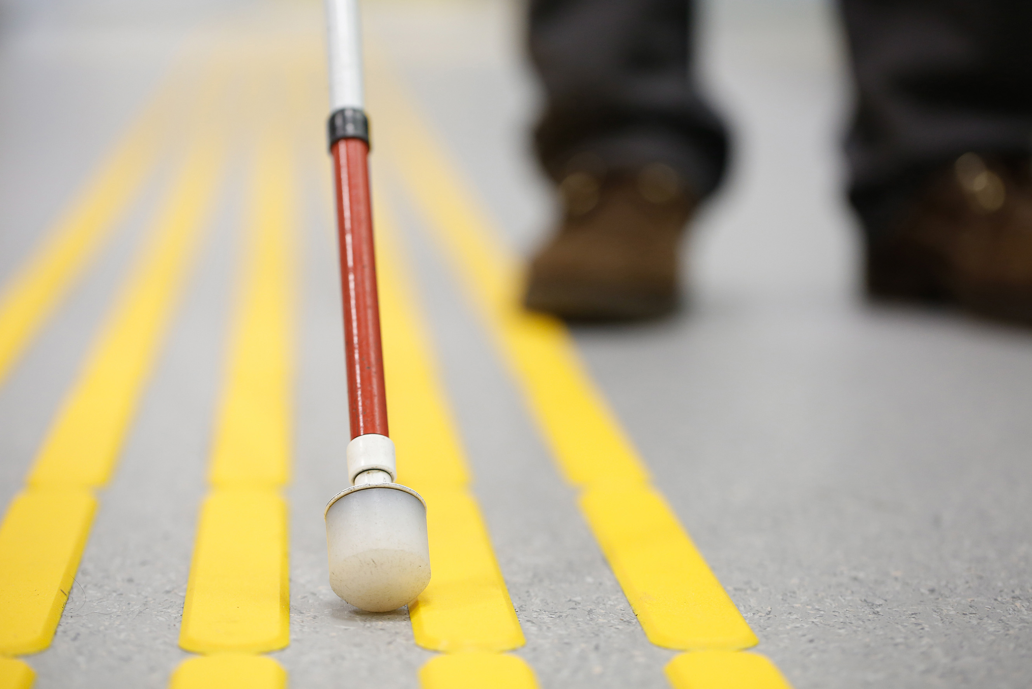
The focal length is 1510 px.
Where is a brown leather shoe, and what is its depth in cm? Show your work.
Pixel: (613, 248)
Opposite edges: (553, 312), (677, 175)
Apparent span = √((677 - 553)² + (312 - 175)²) = 185 px
Physical span ≈ 11.3 cm
Depth = focal length × physical span / apparent span = 1510 × 11.3 / 185 = 92.2 cm
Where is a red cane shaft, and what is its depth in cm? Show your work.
Pixel: (359, 289)
Opposite edges: (349, 139), (369, 432)
Apparent span = √((369 - 349)² + (432 - 139)²) = 294 px
Physical span ≈ 10.5 cm
Depth = focal length × physical span / apparent span = 1510 × 10.5 / 294 = 53.9 cm
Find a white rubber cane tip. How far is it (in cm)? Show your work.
Pixel: (378, 548)
Opposite edges: (375, 487), (381, 612)
Apparent span = √((381 - 375)² + (612 - 487)²) = 125 px
Physical span ≈ 4.1 cm
Depth = focal length × physical span / apparent span = 1510 × 4.1 / 125 = 49.5 cm
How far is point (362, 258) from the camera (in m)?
0.545
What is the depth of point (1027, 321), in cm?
87.6
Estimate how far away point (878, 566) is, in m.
0.564
